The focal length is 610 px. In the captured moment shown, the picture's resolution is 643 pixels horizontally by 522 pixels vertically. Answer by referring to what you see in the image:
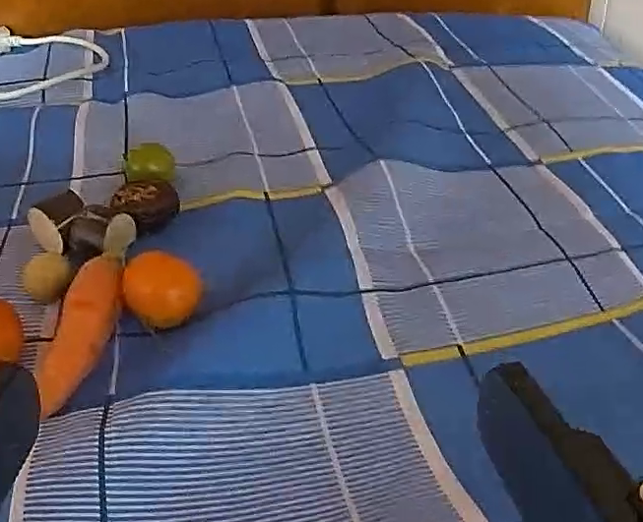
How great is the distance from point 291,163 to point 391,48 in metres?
0.217

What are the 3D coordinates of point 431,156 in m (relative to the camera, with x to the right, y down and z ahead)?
(0.080, -0.073, 0.426)

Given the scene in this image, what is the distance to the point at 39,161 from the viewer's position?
1.334 feet

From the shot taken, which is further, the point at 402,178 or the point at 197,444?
the point at 402,178

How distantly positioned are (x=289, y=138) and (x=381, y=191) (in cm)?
10.2

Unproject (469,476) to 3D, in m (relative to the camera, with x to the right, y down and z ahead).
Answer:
(0.064, 0.093, 0.243)

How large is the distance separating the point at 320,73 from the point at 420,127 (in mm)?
130

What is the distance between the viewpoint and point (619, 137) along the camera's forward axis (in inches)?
18.50

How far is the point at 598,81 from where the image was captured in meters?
0.545

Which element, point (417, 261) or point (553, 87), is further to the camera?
point (553, 87)

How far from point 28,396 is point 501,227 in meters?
0.324

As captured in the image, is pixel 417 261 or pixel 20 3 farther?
pixel 20 3

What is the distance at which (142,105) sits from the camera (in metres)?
0.466

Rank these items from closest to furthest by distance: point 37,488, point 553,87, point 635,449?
point 37,488 < point 635,449 < point 553,87

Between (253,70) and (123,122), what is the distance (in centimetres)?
13.4

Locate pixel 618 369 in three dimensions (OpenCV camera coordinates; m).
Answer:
(0.157, 0.060, 0.289)

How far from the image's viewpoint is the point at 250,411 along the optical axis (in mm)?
261

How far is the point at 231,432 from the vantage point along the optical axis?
9.92 inches

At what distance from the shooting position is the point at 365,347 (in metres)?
0.295

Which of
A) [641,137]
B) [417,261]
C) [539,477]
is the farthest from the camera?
[641,137]

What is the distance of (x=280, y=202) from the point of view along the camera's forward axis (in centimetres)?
38.4

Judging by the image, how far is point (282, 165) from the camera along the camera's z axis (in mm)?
415

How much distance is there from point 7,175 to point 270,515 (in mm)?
312
